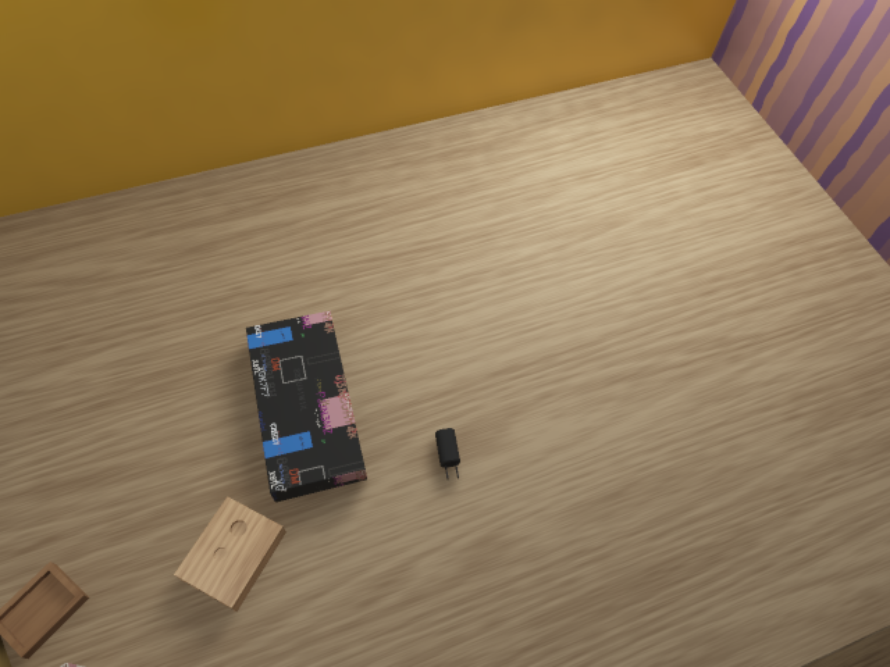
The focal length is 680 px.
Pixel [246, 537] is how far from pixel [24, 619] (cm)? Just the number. 24.4
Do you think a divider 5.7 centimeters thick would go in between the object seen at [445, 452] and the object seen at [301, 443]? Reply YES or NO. YES
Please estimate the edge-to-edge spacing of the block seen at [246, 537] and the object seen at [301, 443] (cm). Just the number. 2.3
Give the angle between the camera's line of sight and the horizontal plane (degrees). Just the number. 59
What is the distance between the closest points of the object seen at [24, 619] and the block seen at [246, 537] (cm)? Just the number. 9.7
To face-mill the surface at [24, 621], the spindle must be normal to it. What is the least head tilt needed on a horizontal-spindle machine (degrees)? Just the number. 90
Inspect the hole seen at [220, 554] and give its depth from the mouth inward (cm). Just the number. 0.3
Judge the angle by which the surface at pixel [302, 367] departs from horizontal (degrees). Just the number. 0
